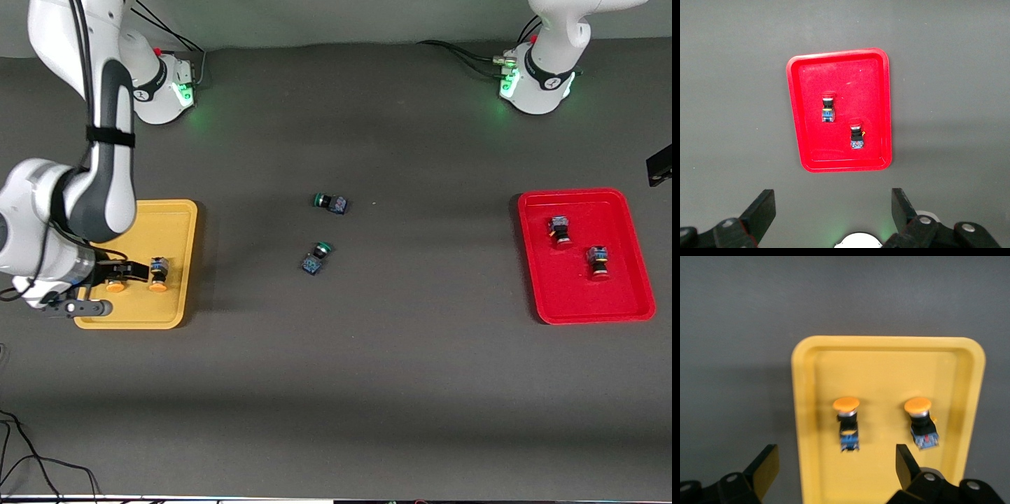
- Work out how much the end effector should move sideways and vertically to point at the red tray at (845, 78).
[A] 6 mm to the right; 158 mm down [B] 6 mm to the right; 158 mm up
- [B]
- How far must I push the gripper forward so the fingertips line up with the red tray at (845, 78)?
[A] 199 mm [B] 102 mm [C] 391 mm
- [C]
